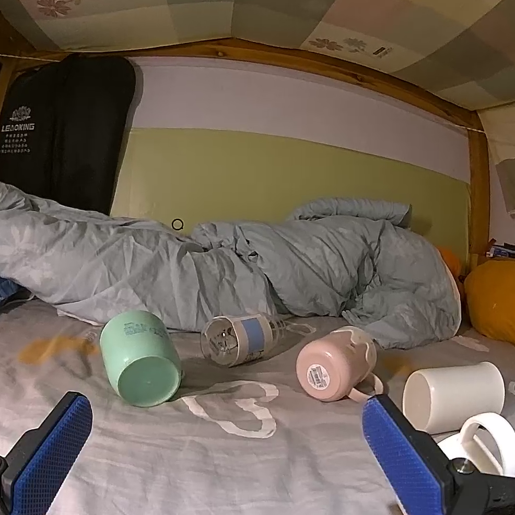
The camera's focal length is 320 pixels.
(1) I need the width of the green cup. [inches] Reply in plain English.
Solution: Approximately 3.2in.
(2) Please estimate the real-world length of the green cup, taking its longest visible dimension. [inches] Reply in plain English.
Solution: I'd guess 4.5in.
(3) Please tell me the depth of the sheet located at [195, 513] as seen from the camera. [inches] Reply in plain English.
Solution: About 7.3in from the camera.
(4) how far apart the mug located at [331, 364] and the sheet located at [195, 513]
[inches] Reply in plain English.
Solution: That's roughly 9.5in.
